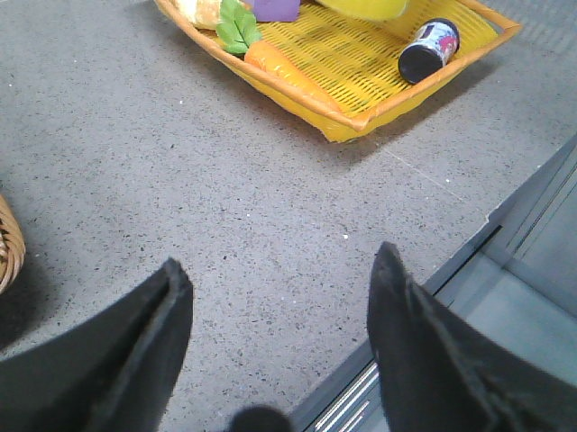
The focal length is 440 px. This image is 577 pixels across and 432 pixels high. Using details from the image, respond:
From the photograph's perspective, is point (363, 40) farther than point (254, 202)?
Yes

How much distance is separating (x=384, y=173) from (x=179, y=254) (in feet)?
0.64

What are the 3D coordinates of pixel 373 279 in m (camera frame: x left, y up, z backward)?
(-0.023, -0.022, -0.119)

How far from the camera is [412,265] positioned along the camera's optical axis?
0.33 metres

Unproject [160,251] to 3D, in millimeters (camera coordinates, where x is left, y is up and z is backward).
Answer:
(97, -42, -331)

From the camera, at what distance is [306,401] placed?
0.27 m

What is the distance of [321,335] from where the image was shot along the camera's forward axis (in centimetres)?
29.3

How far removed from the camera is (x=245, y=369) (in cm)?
27.5

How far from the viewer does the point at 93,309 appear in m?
0.30

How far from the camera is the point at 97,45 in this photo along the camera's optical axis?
1.730 ft

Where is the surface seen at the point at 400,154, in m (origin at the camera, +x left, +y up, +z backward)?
(-0.106, 0.040, -0.420)

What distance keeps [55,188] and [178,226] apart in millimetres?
112

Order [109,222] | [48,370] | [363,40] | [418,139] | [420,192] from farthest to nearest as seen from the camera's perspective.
[363,40] → [418,139] → [420,192] → [109,222] → [48,370]

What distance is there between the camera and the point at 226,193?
0.38 metres

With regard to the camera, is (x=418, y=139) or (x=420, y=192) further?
(x=418, y=139)

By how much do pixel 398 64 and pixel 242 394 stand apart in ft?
1.32

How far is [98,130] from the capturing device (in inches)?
16.66

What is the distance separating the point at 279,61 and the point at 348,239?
20.2 centimetres

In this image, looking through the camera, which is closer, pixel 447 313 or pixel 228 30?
pixel 447 313

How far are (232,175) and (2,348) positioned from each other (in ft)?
0.67

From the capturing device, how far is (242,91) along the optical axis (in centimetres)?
47.6

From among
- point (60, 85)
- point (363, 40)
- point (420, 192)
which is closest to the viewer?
point (420, 192)

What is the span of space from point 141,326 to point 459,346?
59mm
